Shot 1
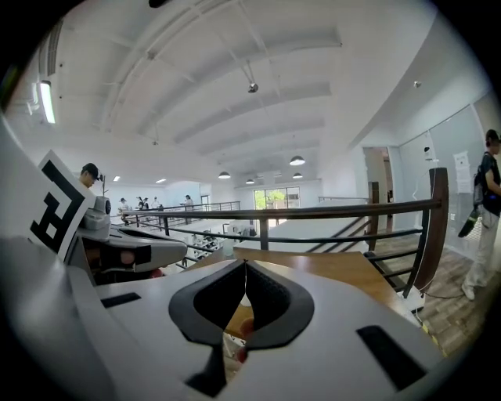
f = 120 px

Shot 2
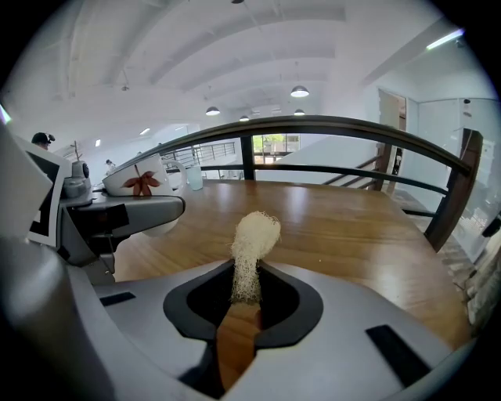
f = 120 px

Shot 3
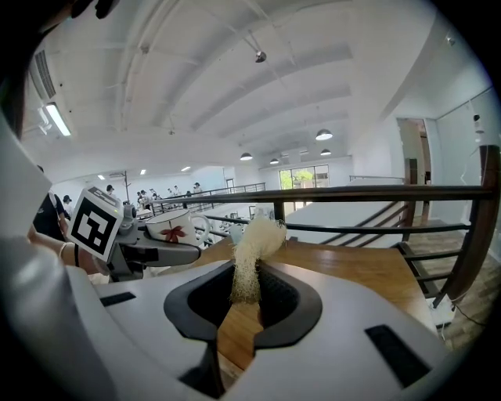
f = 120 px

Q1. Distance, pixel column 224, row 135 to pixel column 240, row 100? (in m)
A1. Approximately 1.67 meters.

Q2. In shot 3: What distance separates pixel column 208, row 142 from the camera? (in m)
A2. Approximately 3.94 meters.

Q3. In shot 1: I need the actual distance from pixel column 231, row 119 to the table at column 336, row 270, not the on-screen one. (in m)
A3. Approximately 3.75 meters.

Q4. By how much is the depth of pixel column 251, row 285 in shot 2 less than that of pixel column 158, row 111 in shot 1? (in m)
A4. 1.96 meters.

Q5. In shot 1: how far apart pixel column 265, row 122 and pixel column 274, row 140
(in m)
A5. Approximately 0.96 meters.

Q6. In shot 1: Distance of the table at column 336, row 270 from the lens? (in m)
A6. Approximately 0.46 meters.

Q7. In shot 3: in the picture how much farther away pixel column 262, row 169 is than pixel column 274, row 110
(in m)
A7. Approximately 3.00 meters.

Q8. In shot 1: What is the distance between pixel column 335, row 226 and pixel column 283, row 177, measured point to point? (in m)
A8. Approximately 4.01 meters.

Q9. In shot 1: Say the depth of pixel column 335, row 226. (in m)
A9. Approximately 1.75 meters.

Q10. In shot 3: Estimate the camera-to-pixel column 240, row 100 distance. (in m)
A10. Approximately 2.61 meters.

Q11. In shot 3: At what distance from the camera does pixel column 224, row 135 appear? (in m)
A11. Approximately 4.10 meters.

